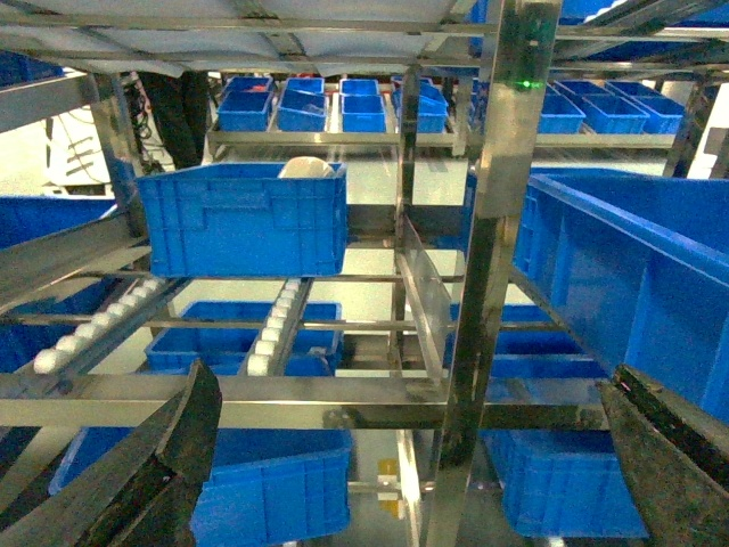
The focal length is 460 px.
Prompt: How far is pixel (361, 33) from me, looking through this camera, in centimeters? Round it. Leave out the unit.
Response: 58

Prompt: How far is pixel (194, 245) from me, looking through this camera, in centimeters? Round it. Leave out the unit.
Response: 74

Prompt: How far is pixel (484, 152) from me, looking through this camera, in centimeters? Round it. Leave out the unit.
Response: 34

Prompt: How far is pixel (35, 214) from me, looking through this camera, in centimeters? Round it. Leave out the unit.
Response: 119

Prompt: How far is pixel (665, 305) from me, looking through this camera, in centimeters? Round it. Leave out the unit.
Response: 39

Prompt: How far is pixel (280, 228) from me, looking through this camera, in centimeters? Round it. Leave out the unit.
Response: 74

